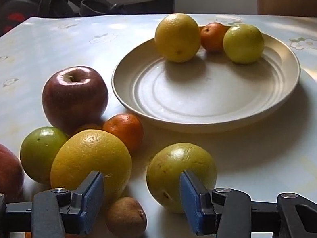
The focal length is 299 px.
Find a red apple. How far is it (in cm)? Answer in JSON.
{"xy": [74, 99], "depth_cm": 26.0}
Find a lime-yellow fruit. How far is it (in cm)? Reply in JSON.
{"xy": [243, 43], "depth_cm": 31.4}
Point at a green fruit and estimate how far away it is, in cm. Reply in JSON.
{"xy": [41, 153], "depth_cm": 22.4}
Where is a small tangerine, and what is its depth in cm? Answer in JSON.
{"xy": [212, 36], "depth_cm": 34.7}
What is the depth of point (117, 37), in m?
0.47
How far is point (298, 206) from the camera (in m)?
0.08
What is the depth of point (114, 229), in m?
0.18
